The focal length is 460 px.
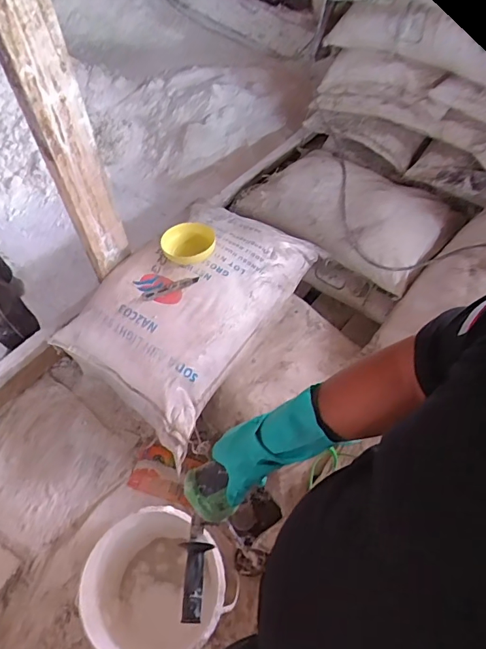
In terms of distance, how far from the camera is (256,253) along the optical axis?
51.78 inches

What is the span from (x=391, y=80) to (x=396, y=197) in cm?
44.1

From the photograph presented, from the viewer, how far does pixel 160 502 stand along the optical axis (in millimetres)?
1439

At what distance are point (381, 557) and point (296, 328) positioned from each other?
1019mm

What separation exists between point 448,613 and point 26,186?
2.19 m

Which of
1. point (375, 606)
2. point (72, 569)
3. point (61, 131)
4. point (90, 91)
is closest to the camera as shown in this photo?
point (375, 606)

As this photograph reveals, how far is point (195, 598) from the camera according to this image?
2.496ft

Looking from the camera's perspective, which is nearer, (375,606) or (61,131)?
(375,606)

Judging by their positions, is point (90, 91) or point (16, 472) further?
point (90, 91)

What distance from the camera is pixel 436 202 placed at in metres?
1.64

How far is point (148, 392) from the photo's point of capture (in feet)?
3.88

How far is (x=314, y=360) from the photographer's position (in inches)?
52.90

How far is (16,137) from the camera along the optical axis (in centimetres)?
203.4

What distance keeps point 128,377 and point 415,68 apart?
1.42m

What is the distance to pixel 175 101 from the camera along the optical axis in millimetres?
2200

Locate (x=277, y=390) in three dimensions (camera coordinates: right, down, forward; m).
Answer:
(0.095, 0.184, 1.272)

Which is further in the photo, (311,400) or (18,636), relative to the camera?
(18,636)

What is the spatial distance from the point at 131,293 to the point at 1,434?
29.15 inches

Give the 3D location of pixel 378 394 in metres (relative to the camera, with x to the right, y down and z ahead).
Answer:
(0.159, 0.082, 0.536)

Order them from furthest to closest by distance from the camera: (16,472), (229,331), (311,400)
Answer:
(16,472) → (229,331) → (311,400)

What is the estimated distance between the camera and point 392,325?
1.31 m

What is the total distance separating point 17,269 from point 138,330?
887mm

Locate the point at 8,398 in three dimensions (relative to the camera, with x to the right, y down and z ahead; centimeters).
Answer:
(-79.4, 24.9, 154.6)
